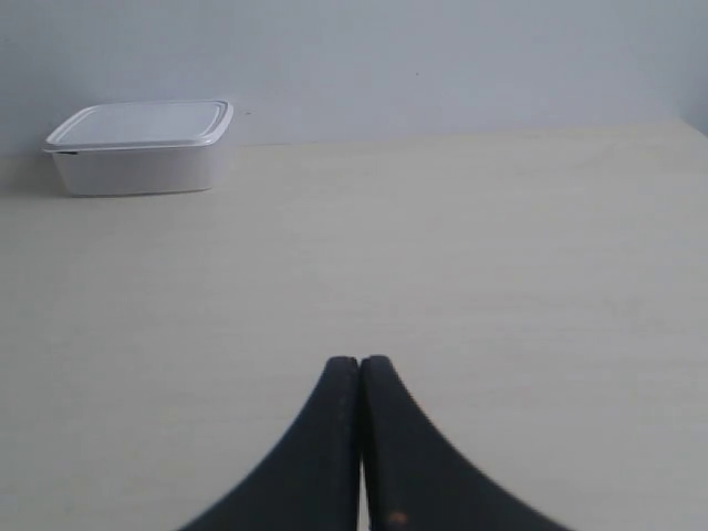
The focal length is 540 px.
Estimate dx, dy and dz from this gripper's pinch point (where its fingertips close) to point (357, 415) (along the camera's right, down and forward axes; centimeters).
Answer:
(-0.1, -0.4, -2.4)

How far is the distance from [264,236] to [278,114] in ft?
0.769

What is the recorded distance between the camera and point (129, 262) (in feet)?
1.618

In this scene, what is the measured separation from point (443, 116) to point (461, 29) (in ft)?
0.350

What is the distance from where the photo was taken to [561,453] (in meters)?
0.310

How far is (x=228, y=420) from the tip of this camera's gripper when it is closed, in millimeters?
245

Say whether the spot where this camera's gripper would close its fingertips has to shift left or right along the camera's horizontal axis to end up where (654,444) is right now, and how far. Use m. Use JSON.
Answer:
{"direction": "right", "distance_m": 0.170}

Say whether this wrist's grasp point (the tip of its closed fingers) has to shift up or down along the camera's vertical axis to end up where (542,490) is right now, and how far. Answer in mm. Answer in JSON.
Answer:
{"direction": "down", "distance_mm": 97}

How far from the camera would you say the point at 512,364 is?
0.368m

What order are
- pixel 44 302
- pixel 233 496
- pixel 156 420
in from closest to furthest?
pixel 233 496
pixel 156 420
pixel 44 302

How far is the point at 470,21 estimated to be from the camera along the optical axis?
2.077 feet

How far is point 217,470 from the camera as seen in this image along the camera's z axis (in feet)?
1.017

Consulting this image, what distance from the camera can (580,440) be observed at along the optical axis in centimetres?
31.6

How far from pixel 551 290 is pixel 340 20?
0.394 meters

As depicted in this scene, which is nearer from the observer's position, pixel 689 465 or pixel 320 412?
pixel 320 412

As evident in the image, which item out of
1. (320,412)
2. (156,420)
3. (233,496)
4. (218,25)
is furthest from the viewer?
(218,25)

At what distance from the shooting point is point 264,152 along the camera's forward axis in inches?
27.28

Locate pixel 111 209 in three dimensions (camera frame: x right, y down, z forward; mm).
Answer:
(-254, -37, 579)

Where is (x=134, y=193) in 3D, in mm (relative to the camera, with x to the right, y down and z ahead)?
(-240, -57, 604)

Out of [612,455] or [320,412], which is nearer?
[320,412]

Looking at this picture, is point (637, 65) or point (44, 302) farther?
point (637, 65)

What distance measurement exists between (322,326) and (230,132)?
0.333 meters

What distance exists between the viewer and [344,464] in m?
0.076

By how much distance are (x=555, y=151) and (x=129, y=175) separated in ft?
1.606

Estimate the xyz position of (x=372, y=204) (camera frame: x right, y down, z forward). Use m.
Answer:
(0.021, -0.042, 0.567)

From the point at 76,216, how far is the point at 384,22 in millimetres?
400

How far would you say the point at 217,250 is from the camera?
505mm
